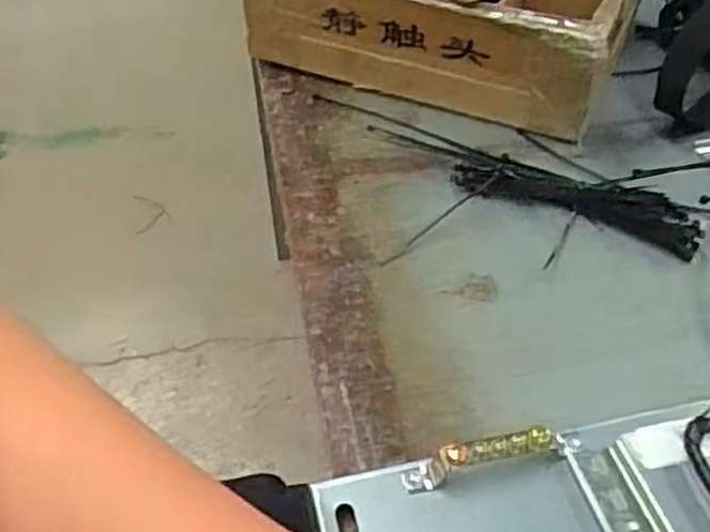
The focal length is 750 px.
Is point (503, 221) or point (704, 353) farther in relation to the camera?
point (503, 221)

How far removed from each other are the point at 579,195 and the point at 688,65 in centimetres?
17.4

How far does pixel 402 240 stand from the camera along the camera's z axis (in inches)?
21.72

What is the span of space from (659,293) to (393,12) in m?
0.32

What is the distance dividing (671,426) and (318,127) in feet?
1.23

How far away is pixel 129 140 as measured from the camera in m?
1.73

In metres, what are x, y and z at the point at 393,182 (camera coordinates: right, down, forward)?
(0.032, -0.069, 0.607)

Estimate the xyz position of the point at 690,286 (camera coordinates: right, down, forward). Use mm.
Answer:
(238, 14, 525)

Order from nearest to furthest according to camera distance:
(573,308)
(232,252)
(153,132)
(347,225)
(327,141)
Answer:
(573,308) < (347,225) < (327,141) < (232,252) < (153,132)

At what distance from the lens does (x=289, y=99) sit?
2.250ft

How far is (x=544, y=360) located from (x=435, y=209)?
151 millimetres

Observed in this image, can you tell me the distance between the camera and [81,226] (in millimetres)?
1507

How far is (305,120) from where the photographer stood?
663 mm

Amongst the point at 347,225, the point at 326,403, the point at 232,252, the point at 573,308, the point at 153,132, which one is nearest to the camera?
the point at 326,403

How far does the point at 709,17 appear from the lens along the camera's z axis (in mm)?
613

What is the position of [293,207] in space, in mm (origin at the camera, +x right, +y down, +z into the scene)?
(-47, -46, 580)

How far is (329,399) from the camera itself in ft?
1.49

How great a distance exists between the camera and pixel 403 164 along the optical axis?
61.9cm

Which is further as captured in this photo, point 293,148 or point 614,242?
point 293,148

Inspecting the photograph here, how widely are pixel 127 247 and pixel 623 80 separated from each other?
1051 millimetres

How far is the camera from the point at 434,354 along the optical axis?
48.2 cm

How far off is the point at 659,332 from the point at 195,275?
1099mm
